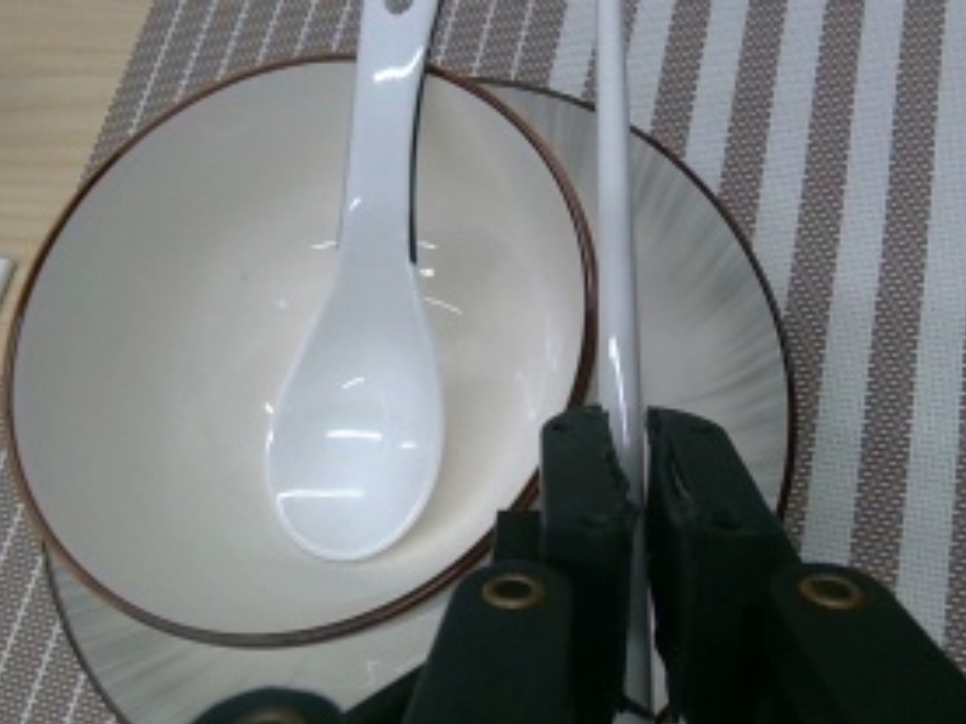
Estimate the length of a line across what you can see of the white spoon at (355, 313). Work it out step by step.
Actual size ~ 9.9 cm
Endpoints: (355, 89), (355, 557)
Size in pixels = 557 - 89 = 468 px
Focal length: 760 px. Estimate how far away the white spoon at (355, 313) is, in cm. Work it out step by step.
Distance from the camera = focal length * actual size / size in pixels = 760 * 9.9 / 468 = 16.1 cm
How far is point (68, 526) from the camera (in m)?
0.136
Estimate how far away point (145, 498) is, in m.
0.157
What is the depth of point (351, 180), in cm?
15.6
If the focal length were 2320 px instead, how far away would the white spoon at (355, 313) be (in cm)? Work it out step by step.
Distance from the camera = focal length * actual size / size in pixels = 2320 * 9.9 / 468 = 49.1 cm
